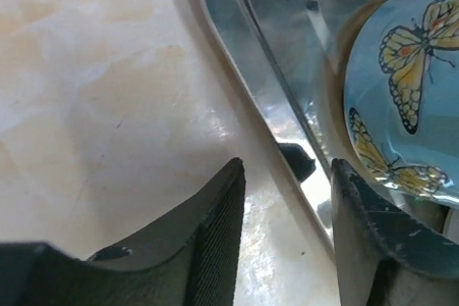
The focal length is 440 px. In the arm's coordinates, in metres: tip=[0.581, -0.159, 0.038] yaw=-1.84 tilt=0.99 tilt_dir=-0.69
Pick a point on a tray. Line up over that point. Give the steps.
Tray: pixel (249, 62)
Where the gripper would land: (266, 166)
Gap right in the image ≈ -0.010 m
Gap up in the image ≈ 0.037 m
Image right, in the arm's axes = (cos(yaw), sin(yaw)) = (cos(-1.84), sin(-1.84)) = (-0.266, -0.964)
Image up, in the arm's axes = (-sin(yaw), cos(yaw)) = (0.964, -0.266)
Move = gap right * image right + gap up * image up = -0.010 * (-0.266, -0.964) + 0.037 * (0.964, -0.266) = (0.038, 0.000) m
New position = tip + move = (0.581, -0.159) + (0.038, 0.000) = (0.619, -0.159) m
Distance to move = sqrt(0.038^2 + 0.000^2) = 0.038 m
Lined up before moving (within 0.02 m)? 0.038 >= 0.02, so no
